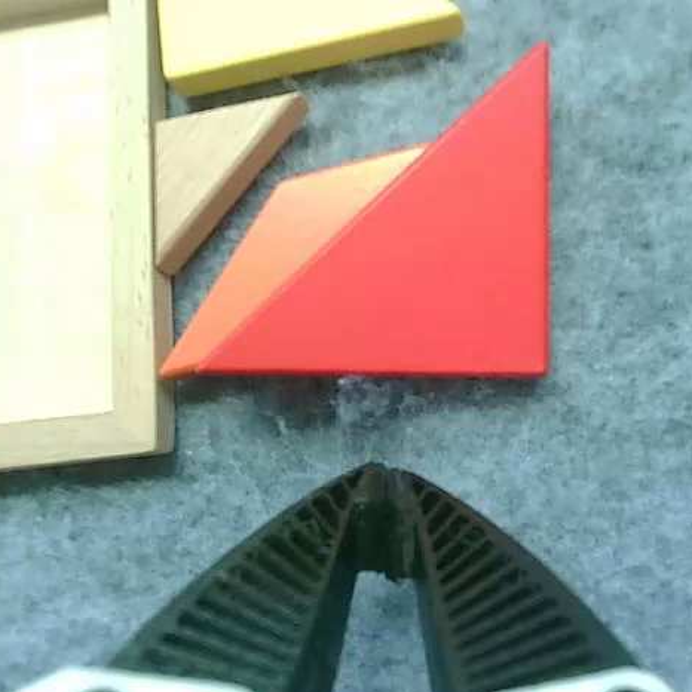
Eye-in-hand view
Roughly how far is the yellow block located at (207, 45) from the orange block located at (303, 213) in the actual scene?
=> 46 millimeters
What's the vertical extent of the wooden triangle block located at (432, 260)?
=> 19 millimeters
